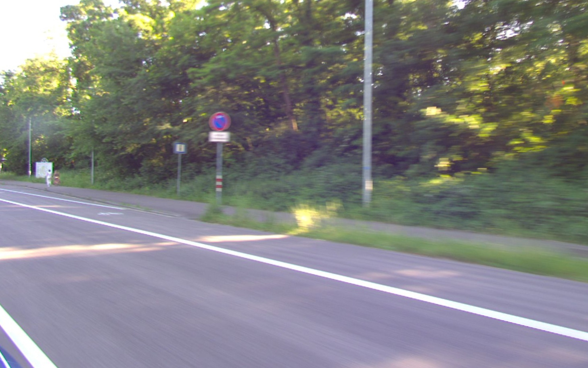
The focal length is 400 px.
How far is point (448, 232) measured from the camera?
35.6ft

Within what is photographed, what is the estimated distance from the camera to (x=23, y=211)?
16839 millimetres

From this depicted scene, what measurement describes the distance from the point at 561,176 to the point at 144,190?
2389cm

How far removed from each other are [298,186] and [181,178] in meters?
9.93

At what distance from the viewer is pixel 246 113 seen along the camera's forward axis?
74.3ft

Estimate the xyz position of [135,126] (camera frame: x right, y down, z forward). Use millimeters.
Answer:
(-9724, -3452, 25398)

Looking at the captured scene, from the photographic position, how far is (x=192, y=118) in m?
22.9

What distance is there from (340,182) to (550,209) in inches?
283

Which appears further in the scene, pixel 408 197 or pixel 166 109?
pixel 166 109

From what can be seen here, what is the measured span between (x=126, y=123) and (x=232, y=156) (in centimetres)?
922

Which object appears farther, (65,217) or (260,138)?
(260,138)

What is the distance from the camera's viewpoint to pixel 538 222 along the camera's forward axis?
10477mm

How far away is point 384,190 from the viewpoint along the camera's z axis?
46.1 ft

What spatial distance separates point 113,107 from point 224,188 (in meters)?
11.8

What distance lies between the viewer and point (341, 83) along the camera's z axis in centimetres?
1822

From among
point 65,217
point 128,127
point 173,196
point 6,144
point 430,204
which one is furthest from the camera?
point 6,144

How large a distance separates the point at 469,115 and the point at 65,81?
51228 mm

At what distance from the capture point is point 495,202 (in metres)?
11.1

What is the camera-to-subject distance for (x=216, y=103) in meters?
21.8

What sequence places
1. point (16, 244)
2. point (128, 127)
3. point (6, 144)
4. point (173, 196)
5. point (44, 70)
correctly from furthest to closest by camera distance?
point (6, 144) → point (44, 70) → point (128, 127) → point (173, 196) → point (16, 244)

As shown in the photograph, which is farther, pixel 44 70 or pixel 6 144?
pixel 6 144

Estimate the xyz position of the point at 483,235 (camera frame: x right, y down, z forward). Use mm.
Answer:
(4990, 1330, 10366)

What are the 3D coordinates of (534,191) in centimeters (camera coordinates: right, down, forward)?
(671, 20, 1081)
